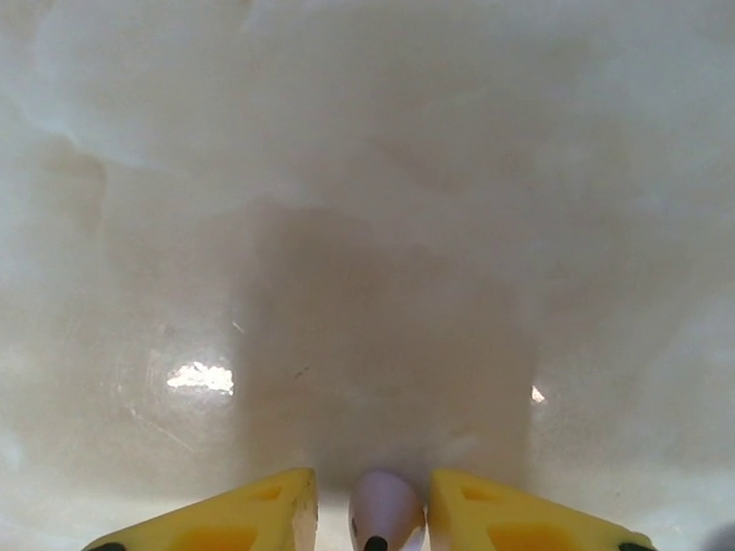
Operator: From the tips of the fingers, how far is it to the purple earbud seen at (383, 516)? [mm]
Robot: Estimated at 6 millimetres.
